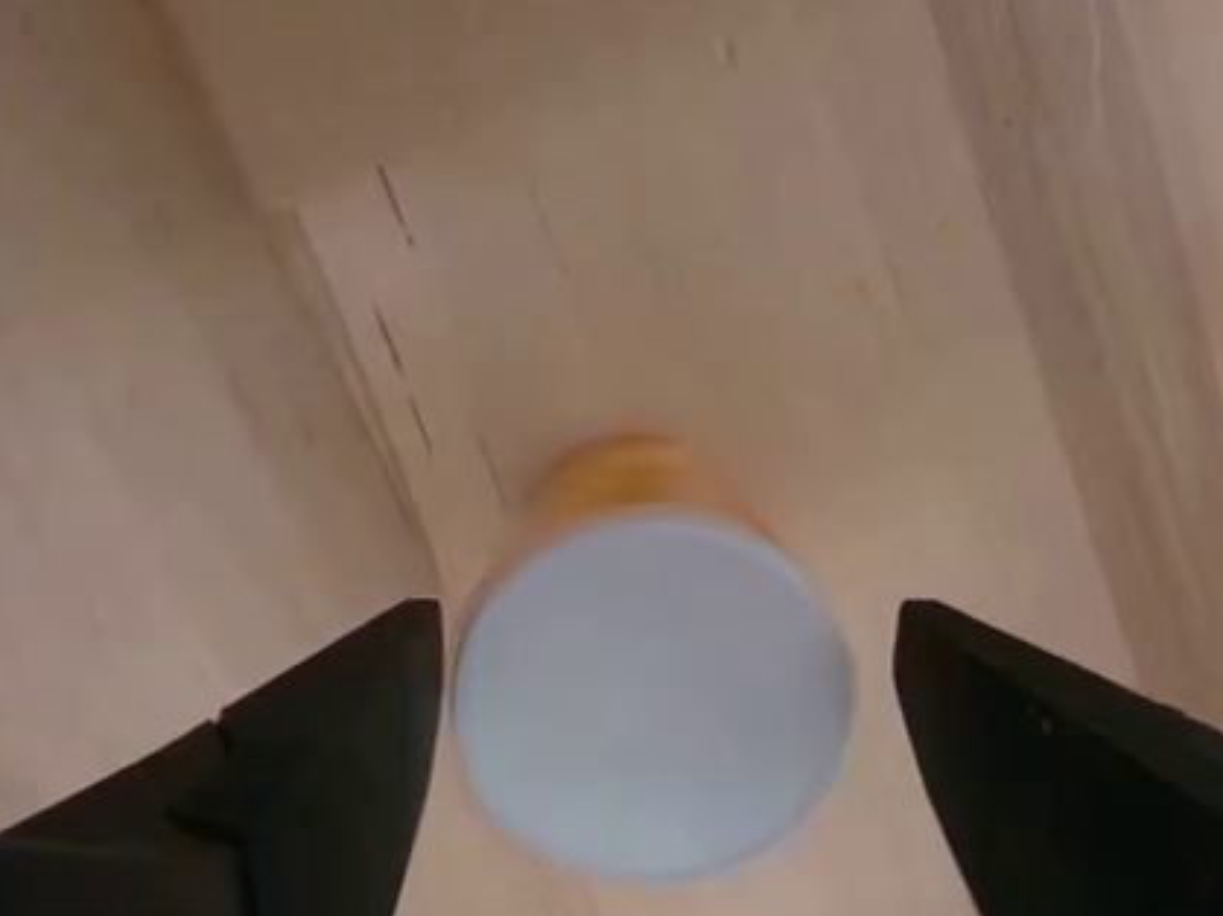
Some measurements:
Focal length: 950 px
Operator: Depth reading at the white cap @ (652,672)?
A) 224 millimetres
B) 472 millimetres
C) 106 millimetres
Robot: C
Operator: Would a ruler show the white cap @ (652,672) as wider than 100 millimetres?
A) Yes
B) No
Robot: B
